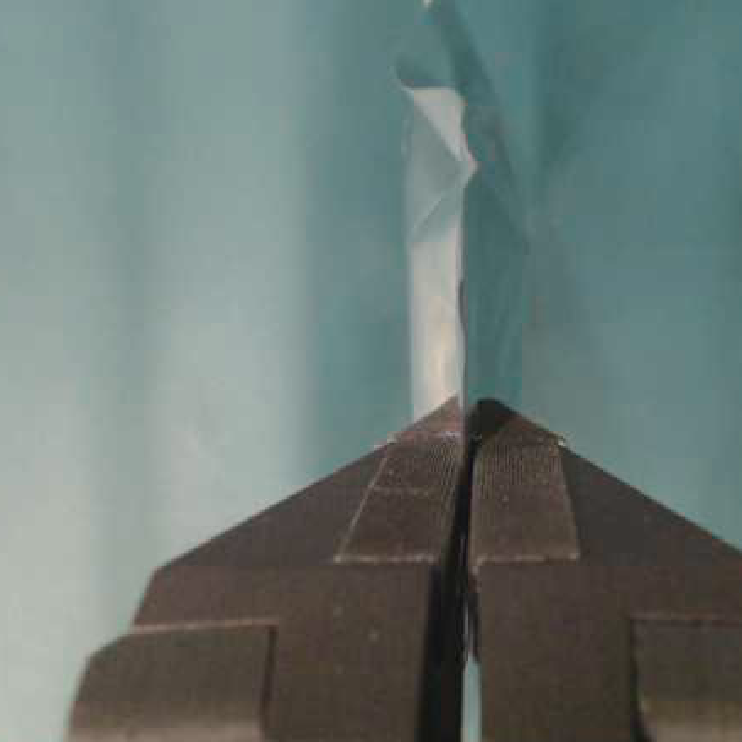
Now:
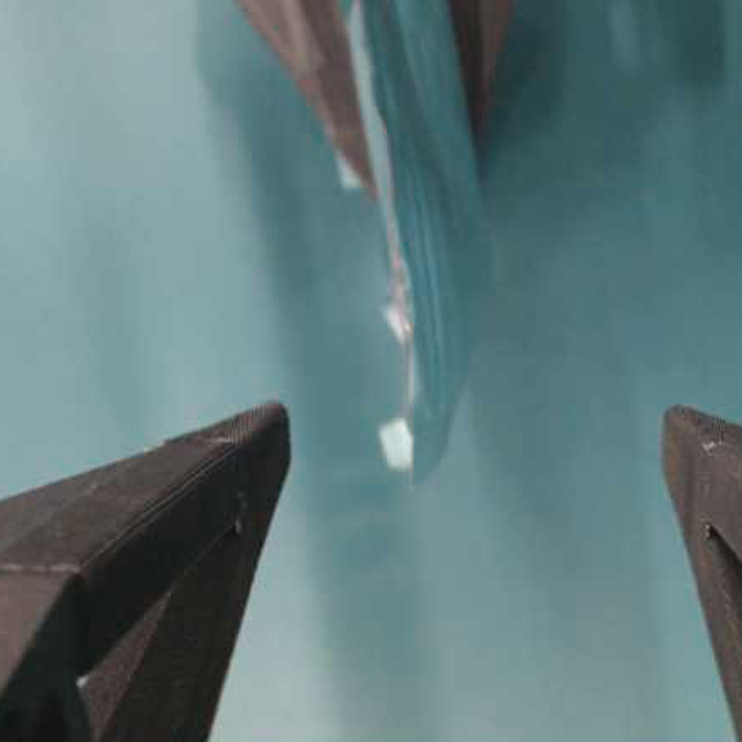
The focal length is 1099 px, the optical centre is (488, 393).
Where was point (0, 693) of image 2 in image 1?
on the gripper
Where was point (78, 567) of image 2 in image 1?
on the gripper
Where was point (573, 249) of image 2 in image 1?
[629, 337]
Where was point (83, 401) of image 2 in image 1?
[84, 391]
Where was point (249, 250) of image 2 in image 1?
[285, 275]
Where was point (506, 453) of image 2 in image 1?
hidden
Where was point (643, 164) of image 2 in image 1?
[727, 267]
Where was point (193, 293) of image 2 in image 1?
[217, 307]
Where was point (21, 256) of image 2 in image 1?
[30, 234]
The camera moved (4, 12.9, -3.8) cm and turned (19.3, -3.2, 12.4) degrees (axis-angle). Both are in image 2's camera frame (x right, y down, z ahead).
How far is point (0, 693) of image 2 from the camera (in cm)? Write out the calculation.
Same point in image 1: it moves with the camera, so can't triangulate
Depth ≈ 8.0 cm
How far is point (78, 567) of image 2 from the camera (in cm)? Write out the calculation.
Same point in image 1: it moves with the camera, so can't triangulate
Depth ≈ 9.4 cm
